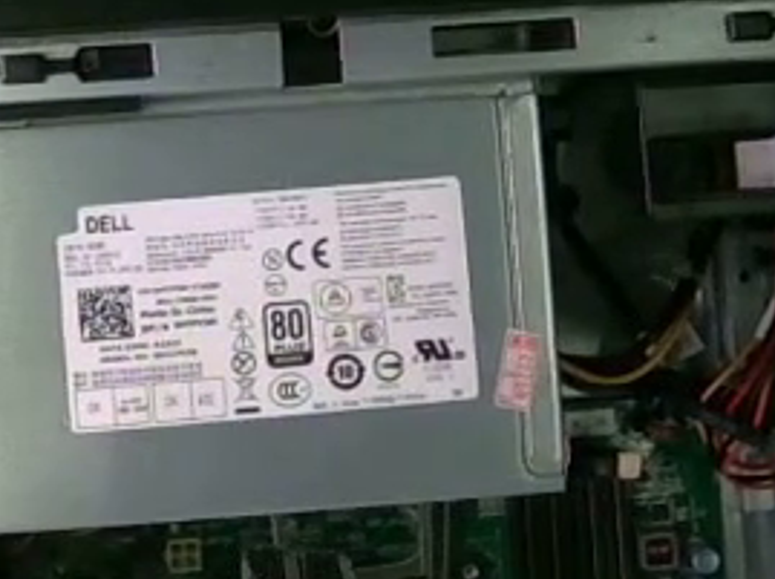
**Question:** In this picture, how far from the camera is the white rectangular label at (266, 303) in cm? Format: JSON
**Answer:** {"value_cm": 21.6}

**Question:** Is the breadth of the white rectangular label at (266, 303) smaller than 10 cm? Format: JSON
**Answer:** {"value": true}

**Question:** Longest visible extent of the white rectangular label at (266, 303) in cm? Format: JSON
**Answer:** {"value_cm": 7.7}

